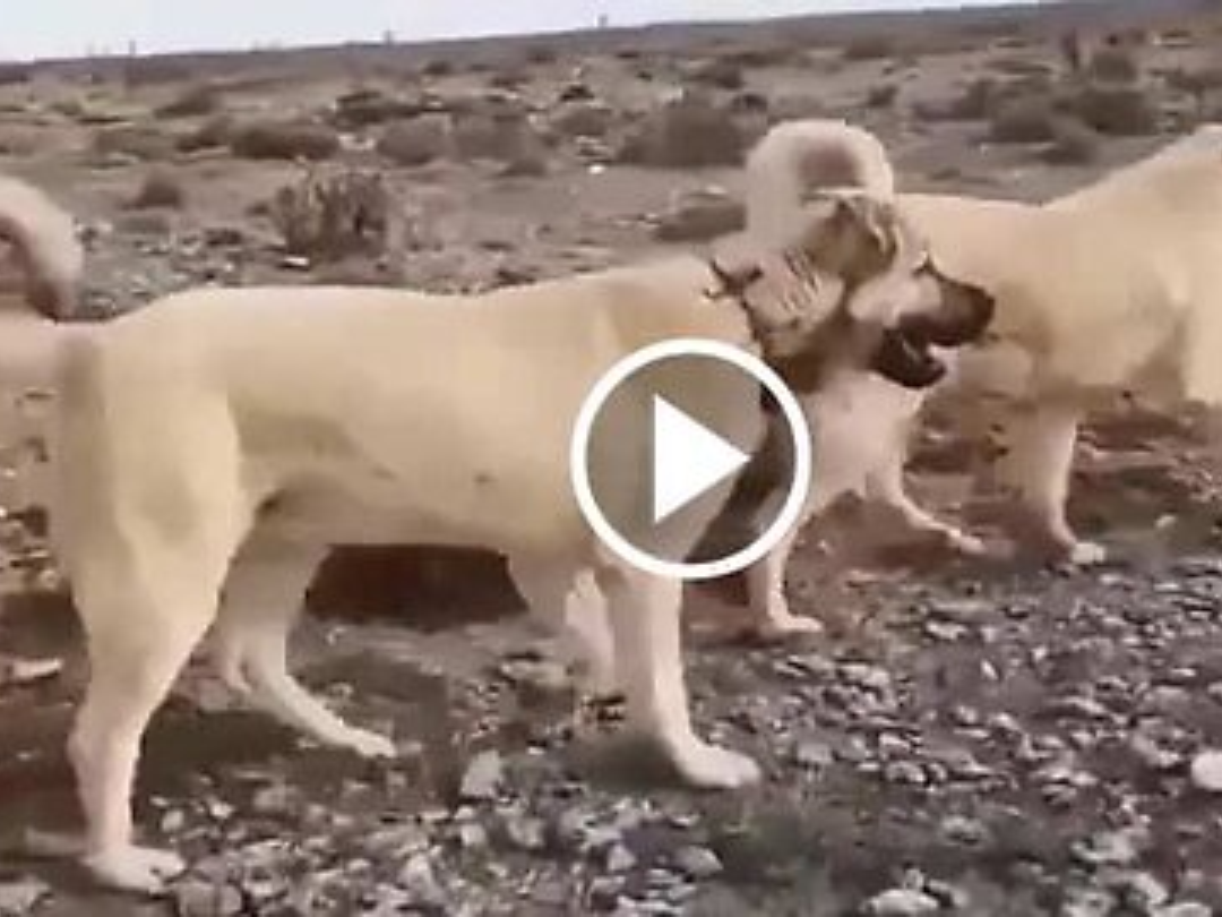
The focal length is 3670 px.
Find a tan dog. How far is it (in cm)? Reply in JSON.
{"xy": [368, 446], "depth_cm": 431.3}
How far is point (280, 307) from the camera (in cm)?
434.1
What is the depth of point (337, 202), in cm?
440.5
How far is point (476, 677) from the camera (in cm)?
439.5
